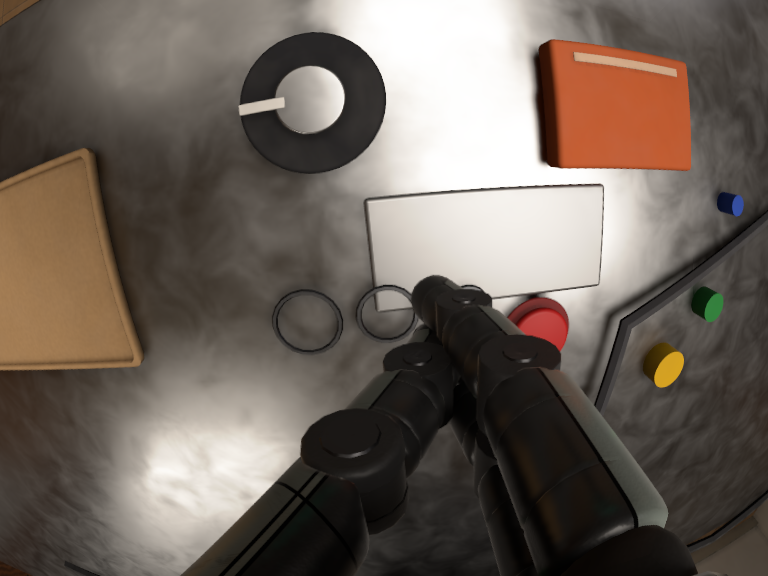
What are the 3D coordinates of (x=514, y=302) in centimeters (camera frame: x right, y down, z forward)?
(12.1, 1.4, 35.3)

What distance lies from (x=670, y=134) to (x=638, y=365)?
0.859ft

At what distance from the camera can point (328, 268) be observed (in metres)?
0.33

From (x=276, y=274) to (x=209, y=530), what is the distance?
40.5 centimetres

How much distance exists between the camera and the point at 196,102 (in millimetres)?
277

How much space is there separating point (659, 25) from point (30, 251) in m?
0.69

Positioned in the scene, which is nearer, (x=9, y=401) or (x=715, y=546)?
(x=9, y=401)

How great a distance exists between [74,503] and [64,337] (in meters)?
0.35

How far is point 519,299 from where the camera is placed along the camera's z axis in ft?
1.16

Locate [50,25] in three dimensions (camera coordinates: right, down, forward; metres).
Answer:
(-0.333, -0.262, 0.228)

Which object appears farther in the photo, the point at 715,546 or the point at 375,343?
the point at 715,546

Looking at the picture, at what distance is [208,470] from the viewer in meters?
0.41

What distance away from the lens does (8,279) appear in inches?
11.92

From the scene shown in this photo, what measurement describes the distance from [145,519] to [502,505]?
61.1cm

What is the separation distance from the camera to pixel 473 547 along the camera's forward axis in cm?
48.4

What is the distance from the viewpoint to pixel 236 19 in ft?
0.84

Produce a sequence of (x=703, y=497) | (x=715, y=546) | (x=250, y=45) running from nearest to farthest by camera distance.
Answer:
1. (x=250, y=45)
2. (x=703, y=497)
3. (x=715, y=546)

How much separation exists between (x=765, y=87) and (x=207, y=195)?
0.66m

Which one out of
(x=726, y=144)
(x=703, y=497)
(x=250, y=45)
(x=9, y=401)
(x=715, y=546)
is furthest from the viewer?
(x=715, y=546)

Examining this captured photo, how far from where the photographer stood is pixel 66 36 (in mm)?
236

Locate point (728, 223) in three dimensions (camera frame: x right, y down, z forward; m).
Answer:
(0.411, -0.077, 0.339)

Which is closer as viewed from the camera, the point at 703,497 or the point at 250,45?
the point at 250,45

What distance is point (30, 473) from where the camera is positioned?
0.41 meters
